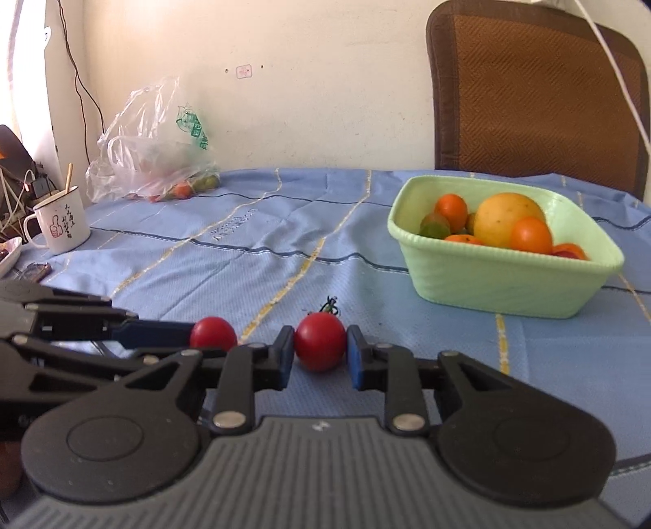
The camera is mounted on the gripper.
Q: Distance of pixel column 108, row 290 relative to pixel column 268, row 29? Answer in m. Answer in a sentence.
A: The distance separating pixel column 268, row 29 and pixel column 108, row 290 is roughly 0.459 meters.
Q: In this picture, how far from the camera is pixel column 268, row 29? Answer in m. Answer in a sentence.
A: The image puts pixel column 268, row 29 at a depth of 0.395 meters.
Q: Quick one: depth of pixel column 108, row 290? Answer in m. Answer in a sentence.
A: From where the picture was taken, pixel column 108, row 290 is about 0.244 meters away.
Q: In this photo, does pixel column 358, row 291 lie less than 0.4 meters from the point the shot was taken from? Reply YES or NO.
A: YES.
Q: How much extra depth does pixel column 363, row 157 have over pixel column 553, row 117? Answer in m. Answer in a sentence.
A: The extra depth of pixel column 363, row 157 over pixel column 553, row 117 is 0.171 meters.
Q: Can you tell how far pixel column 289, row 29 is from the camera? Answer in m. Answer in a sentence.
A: The range from the camera to pixel column 289, row 29 is 0.386 meters.
